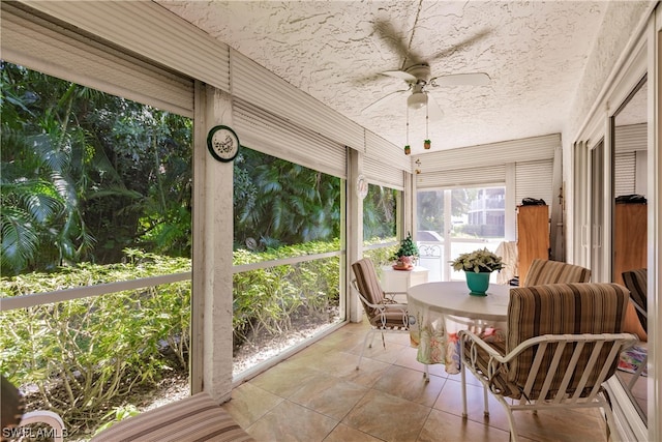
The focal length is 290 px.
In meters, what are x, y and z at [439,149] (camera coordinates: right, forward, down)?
(1.84, 4.89, -1.21)

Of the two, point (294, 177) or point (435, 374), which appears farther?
point (294, 177)

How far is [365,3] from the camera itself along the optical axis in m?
1.66

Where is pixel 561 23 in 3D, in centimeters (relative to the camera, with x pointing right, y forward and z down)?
(145, 181, -124)

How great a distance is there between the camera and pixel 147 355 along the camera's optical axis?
1.87 metres

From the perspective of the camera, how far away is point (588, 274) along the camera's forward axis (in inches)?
76.6

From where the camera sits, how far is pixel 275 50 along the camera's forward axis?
2.11 metres

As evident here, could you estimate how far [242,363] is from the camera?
8.16 feet

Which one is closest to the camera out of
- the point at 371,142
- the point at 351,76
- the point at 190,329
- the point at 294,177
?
the point at 190,329

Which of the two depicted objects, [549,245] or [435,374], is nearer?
[435,374]

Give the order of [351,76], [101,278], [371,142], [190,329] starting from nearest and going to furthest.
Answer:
1. [101,278]
2. [190,329]
3. [351,76]
4. [371,142]

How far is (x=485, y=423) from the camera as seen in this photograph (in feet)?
6.10

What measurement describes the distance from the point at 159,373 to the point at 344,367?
147 centimetres

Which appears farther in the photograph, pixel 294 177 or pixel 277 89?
pixel 294 177

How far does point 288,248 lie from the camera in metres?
2.95

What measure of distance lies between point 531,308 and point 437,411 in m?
1.14

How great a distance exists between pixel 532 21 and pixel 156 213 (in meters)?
2.69

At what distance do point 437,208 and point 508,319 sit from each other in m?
4.03

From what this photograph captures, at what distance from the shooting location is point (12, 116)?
1348 millimetres

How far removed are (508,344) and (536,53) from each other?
6.81 ft

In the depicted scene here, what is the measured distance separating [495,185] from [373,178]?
199 centimetres

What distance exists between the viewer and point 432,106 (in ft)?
7.96

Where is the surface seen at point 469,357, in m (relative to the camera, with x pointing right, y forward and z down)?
(0.86, 1.78, 0.85)
